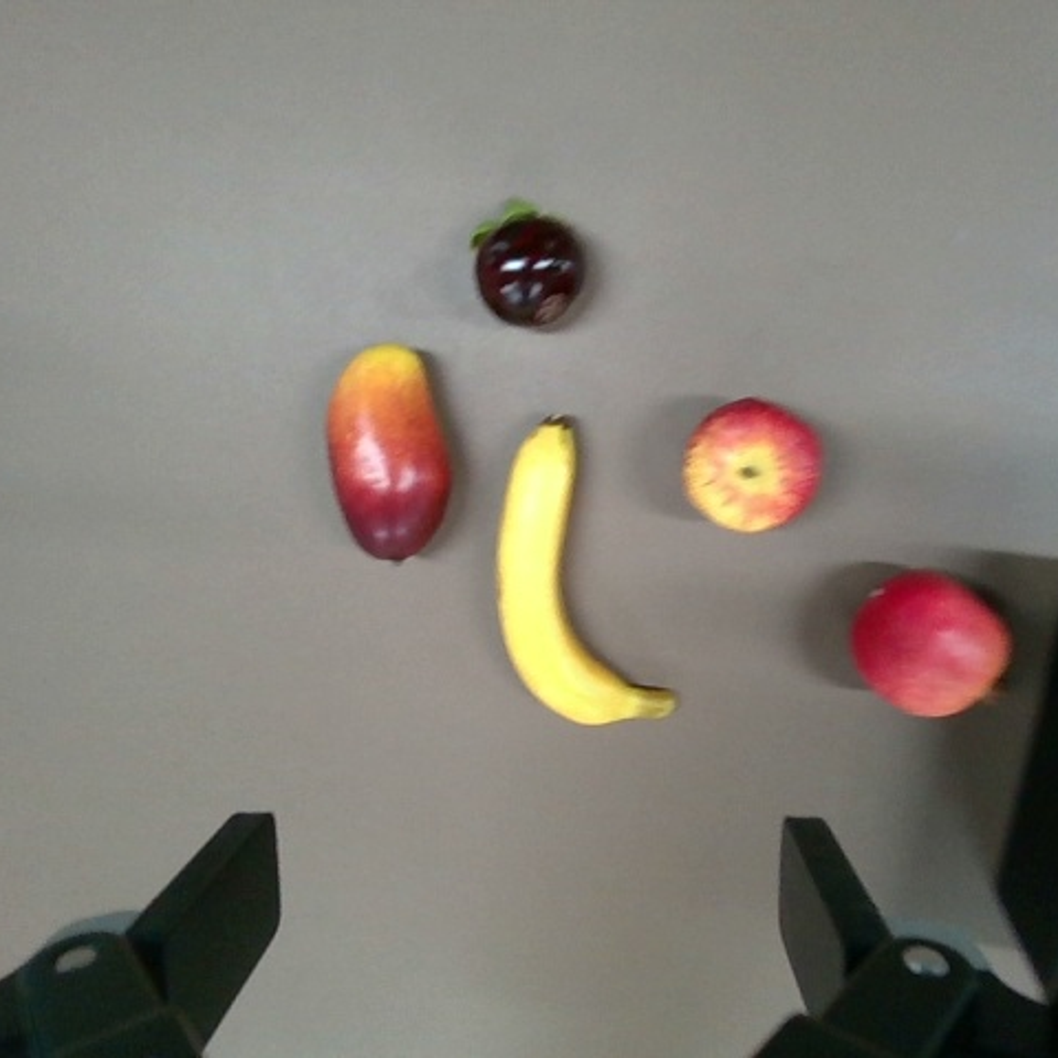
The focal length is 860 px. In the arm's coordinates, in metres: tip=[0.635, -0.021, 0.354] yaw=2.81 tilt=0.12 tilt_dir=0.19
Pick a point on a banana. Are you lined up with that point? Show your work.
Banana: at (543, 583)
Spot straight below the gripper: (625, 553)
Offset right in the image ≈ -0.047 m
Offset up in the image ≈ -0.012 m
Image right, in the arm's axes = (cos(yaw), sin(yaw)) = (cos(2.81), sin(2.81)) = (-0.946, 0.326)
Image up, in the arm's axes = (-sin(yaw), cos(yaw)) = (-0.326, -0.946)
Move = offset right * image right + offset up * image up = -0.047 * (-0.946, 0.326) + (-0.012) * (-0.326, -0.946) = (0.048, -0.004) m
Goal = tip + move = (0.635, -0.021) + (0.048, -0.004) = (0.683, -0.025) m
Distance to move = sqrt(0.048^2 + (-0.004)^2) = 0.048 m
Lined up (within 0.02 m)? 0.048 >= 0.02, so no
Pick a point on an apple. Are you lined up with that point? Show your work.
Apple: at (752, 463)
Spot straight below the gripper: (625, 553)
Offset right in the image ≈ 0.069 m
Offset up in the image ≈ 0.058 m
Image right, in the arm's axes = (cos(yaw), sin(yaw)) = (cos(2.81), sin(2.81)) = (-0.946, 0.326)
Image up, in the arm's axes = (-sin(yaw), cos(yaw)) = (-0.326, -0.946)
Move = offset right * image right + offset up * image up = 0.069 * (-0.946, 0.326) + 0.058 * (-0.326, -0.946) = (-0.084, -0.032) m
Goal = tip + move = (0.635, -0.021) + (-0.084, -0.032) = (0.551, -0.053) m
Distance to move = sqrt((-0.084)^2 + (-0.032)^2) = 0.090 m
Lined up (within 0.02 m)? 0.090 >= 0.02, so no
